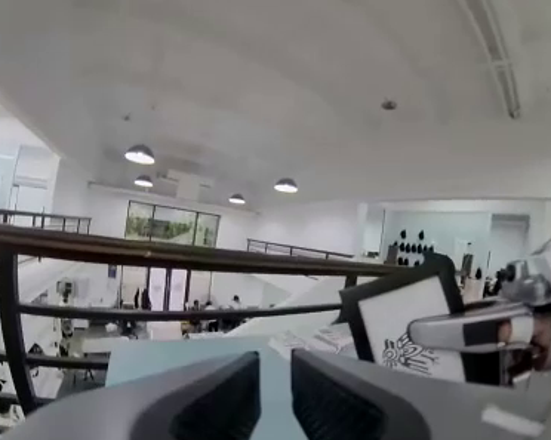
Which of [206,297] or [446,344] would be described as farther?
[206,297]

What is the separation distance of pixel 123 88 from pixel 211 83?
4.725 feet

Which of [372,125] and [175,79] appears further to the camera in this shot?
[372,125]

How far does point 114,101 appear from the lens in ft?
10.227

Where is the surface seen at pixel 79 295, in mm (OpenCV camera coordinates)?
(-5038, 1846, 4314)

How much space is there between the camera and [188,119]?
385.5 centimetres

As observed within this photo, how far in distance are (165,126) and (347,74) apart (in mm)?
3389

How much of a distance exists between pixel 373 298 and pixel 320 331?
0.554m

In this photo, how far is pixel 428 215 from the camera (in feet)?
14.034

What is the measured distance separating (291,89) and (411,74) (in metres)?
1.682

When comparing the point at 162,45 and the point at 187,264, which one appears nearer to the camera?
the point at 187,264

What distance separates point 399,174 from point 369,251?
1894mm

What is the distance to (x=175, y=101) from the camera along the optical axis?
3.375 metres

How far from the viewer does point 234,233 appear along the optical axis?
6.461 meters

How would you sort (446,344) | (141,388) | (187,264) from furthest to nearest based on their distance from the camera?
1. (187,264)
2. (446,344)
3. (141,388)

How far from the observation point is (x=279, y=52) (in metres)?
2.537

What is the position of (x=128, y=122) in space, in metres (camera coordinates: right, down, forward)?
(-2.847, -1.982, 3.716)

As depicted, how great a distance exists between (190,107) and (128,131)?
5.382 feet

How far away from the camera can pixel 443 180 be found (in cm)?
281.6

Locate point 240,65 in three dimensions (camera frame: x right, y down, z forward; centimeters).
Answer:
(-45.6, -214.2, 276.2)

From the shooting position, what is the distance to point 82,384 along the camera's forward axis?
7.465 feet

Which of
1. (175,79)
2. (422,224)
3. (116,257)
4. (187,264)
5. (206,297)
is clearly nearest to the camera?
(116,257)

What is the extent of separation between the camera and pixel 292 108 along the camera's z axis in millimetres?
3574
